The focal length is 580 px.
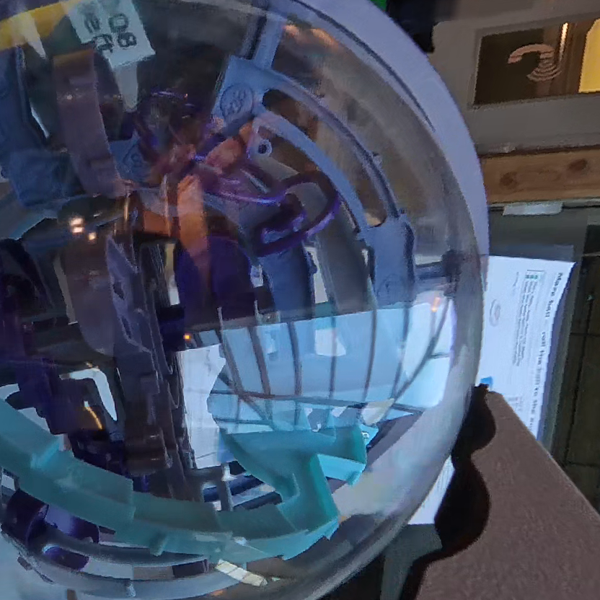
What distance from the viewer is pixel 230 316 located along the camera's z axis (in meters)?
0.10

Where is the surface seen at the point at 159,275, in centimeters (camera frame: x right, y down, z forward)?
(-2.6, -0.4, 10.4)

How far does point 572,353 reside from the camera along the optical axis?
15.349ft

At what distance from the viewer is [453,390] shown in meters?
0.12

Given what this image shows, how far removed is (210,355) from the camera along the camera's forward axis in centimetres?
10.4

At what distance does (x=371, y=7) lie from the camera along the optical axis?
11.4 cm

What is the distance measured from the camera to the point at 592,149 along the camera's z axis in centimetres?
274.2

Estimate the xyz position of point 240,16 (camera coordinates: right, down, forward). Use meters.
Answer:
(-0.012, -0.046, 0.109)

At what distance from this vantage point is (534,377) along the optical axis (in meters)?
0.73

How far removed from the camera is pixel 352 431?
0.358ft

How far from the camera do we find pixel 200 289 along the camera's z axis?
105mm

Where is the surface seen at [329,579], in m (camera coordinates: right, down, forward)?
(0.006, 0.058, 0.116)
